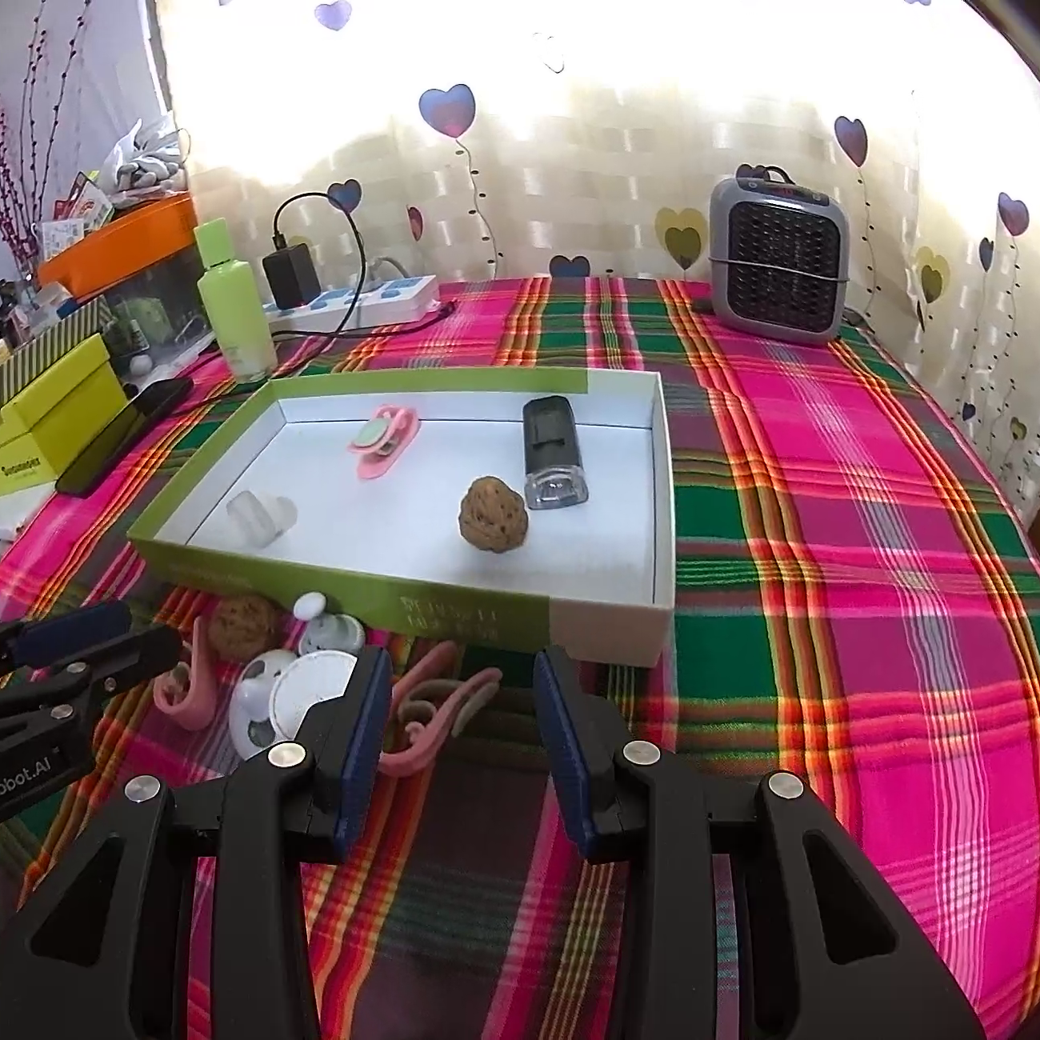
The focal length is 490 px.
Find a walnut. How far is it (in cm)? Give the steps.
Pixel: (494, 518)
Endpoints: (488, 550), (500, 480)
Apparent size = √((500 − 488)² + (550 − 480)²) = 71 px
Actual size ≈ 2.8 cm
Distance = focal length × actual size ÷ apparent size = 490 × 2.8 ÷ 71 = 19.3 cm
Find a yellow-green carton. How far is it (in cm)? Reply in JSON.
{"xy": [50, 410], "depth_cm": 35.3}
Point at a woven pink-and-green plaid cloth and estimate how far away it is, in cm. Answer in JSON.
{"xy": [868, 634], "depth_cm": 14.0}
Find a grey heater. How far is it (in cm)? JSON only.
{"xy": [779, 240], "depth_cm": 25.8}
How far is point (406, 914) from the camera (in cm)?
11.1
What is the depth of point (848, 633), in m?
0.143
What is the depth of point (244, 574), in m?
0.186
